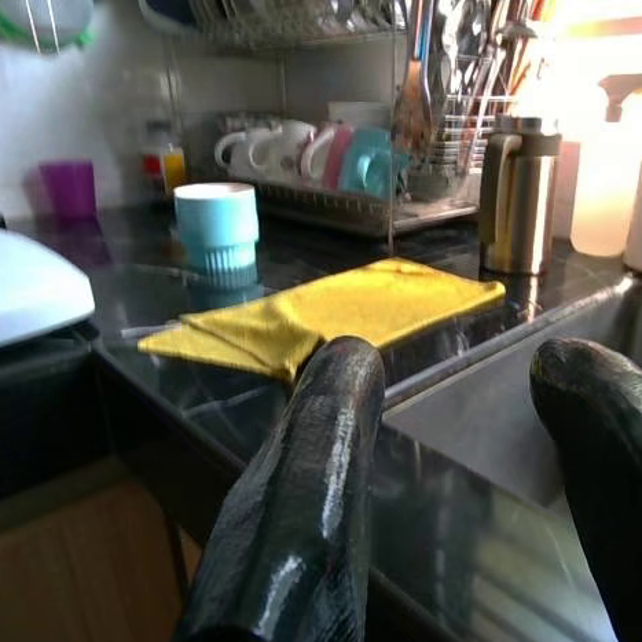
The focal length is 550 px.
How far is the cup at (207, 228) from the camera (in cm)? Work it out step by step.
Actual span ≈ 7.7 cm
Edge pixels: (179, 232), (258, 223)
Span in pixels = sqrt((258 - 179)^2 + (232 - 223)^2) = 80 px
Distance = focal length * actual span / span in pixels = 550 * 7.7 / 80 = 52.9 cm
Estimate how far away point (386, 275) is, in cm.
52.4
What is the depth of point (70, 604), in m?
0.411
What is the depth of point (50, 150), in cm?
79.2
